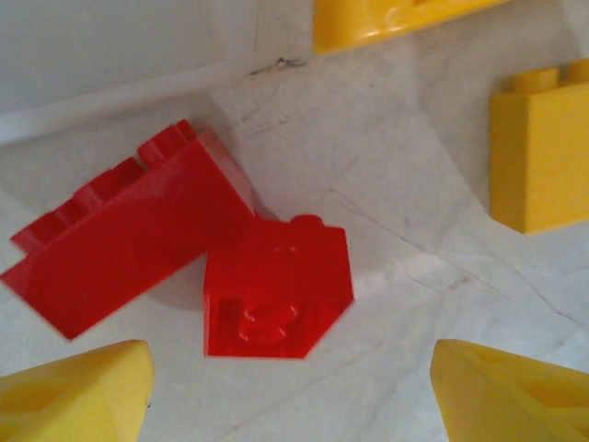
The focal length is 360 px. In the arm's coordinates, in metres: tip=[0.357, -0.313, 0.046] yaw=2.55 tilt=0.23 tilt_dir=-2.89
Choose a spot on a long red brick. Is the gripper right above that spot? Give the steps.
Long red brick: pixel (128, 240)
Going straight down, the gripper lands at: (287, 341)
Offset right in the image ≈ -0.034 m
Offset up in the image ≈ 0.038 m
Image right, in the arm's axes = (cos(yaw), sin(yaw)) = (cos(2.55), sin(2.55)) = (-0.830, 0.558)
Image up, in the arm's axes = (-sin(yaw), cos(yaw)) = (-0.558, -0.830)
Move = offset right × image right + offset up × image up = -0.034 × (-0.830, 0.558) + 0.038 × (-0.558, -0.830) = (0.007, -0.051) m
Goal = tip + move = (0.357, -0.313) + (0.007, -0.051) = (0.364, -0.364) m
Distance to move = √(0.007² + (-0.051)²) = 0.051 m
Lined up (within 0.02 m)? 0.051 ≥ 0.02, so no
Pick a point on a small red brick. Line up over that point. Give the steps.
Small red brick: pixel (277, 295)
Going straight down, the gripper lands at: (287, 341)
Offset right in the image ≈ -0.005 m
Offset up in the image ≈ 0.025 m
Image right, in the arm's axes = (cos(yaw), sin(yaw)) = (cos(2.55), sin(2.55)) = (-0.830, 0.558)
Image up, in the arm's axes = (-sin(yaw), cos(yaw)) = (-0.558, -0.830)
Move = offset right × image right + offset up × image up = -0.005 × (-0.830, 0.558) + 0.025 × (-0.558, -0.830) = (-0.010, -0.024) m
Goal = tip + move = (0.357, -0.313) + (-0.010, -0.024) = (0.347, -0.337) m
Distance to move = √((-0.010)² + (-0.024)²) = 0.026 m
Lined up to begin with (within 0.02 m)? 0.026 ≥ 0.02, so no
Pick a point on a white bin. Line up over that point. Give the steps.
White bin: pixel (120, 55)
Going straight down, the gripper lands at: (287, 341)
Offset right in the image ≈ -0.028 m
Offset up in the image ≈ 0.069 m
Image right, in the arm's axes = (cos(yaw), sin(yaw)) = (cos(2.55), sin(2.55)) = (-0.830, 0.558)
Image up, in the arm's axes = (-sin(yaw), cos(yaw)) = (-0.558, -0.830)
Move = offset right × image right + offset up × image up = -0.028 × (-0.830, 0.558) + 0.069 × (-0.558, -0.830) = (-0.015, -0.073) m
Goal = tip + move = (0.357, -0.313) + (-0.015, -0.073) = (0.342, -0.386) m
Distance to move = √((-0.015)² + (-0.073)²) = 0.075 m
Lined up to begin with (within 0.02 m)? 0.075 ≥ 0.02, so no
